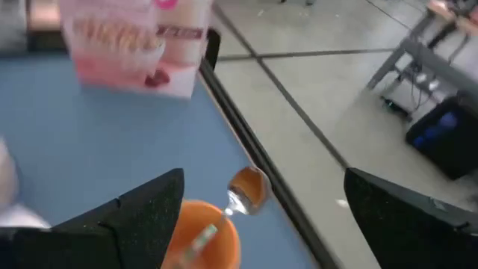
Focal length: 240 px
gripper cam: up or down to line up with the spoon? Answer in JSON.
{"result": "down"}
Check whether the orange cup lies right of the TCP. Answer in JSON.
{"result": false}
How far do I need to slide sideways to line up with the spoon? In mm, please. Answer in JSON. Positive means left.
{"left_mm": 2}
